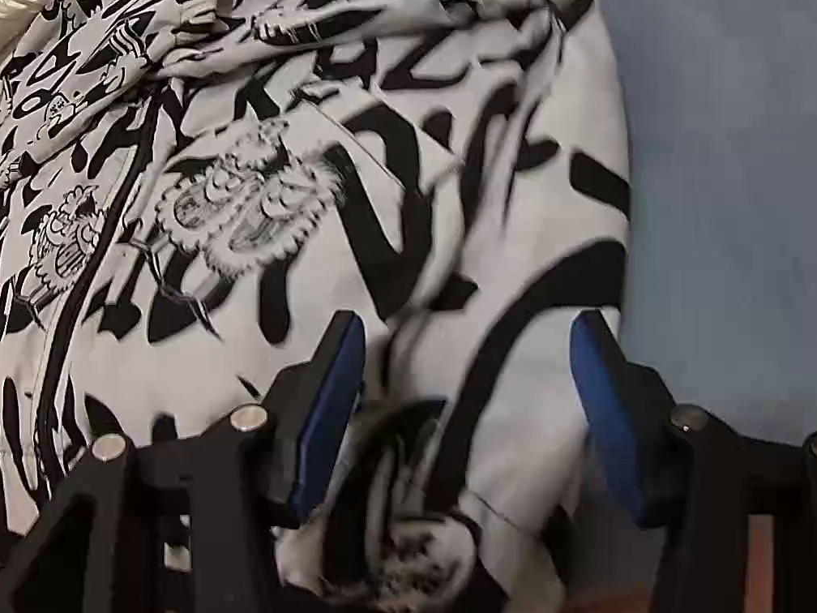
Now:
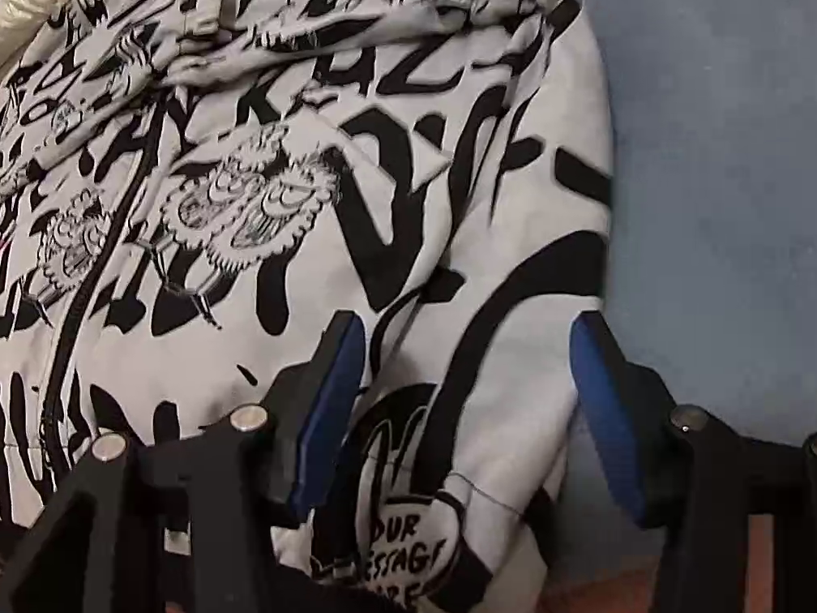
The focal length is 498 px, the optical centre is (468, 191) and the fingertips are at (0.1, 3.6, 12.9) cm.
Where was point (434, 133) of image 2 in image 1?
[441, 131]
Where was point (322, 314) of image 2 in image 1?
[324, 318]
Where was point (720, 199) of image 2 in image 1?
[732, 205]
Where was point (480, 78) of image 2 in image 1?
[487, 74]
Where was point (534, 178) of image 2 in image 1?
[548, 183]
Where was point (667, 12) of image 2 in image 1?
[676, 9]
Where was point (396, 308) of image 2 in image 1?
[405, 317]
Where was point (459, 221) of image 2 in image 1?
[471, 227]
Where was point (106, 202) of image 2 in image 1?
[100, 198]
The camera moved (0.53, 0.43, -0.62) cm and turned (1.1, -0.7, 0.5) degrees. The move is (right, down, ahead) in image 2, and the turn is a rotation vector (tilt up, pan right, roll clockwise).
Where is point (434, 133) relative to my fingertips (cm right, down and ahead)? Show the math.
Same point in image 1: (441, 131)
Lens distortion: small
With the camera's turn undone = (441, 131) rotated by (-1.1, 0.7, -0.5) degrees = (447, 141)
Shift in x = 447 − 434 = 13 px
Pixels from centre = 447 − 468 = -21 px
Depth = (focal length × move right − pixels from centre × move ahead) / shift = (498 × 0.53 − (-21) × (-0.62)) / 13 = (263.94 − 13.02) / 13 = 250.92 / 13 = 19.3 cm
Right of the camera = (x − centre x) × depth / focal length = (434 − 468) × 19.3 / 498 = -1.3 cm
Down from the camera = (y − centre y) × depth / focal length = (133 − 191) × 19.3 / 498 = -2.2 cm
Offset = (right, down, depth) − fingertips = (-1.3, -2.2, 19.3) − (0.1, 3.6, 12.9) = (-1.4, -5.8, 6.4) cm
If I closed now, would that point be between the fingertips? no
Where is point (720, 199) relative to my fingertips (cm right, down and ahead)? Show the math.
Same point in image 1: (732, 205)
Lens distortion: too large to triangulate
Depth ≈ 15.7 cm
Right of the camera ≈ 8.7 cm
Down from the camera ≈ 0.3 cm
Offset = (right, down, depth) − fingertips = (8.7, 0.3, 15.7) − (0.1, 3.6, 12.9) = (8.6, -3.3, 2.8) cm
If I closed now, would that point be between the fingertips? no
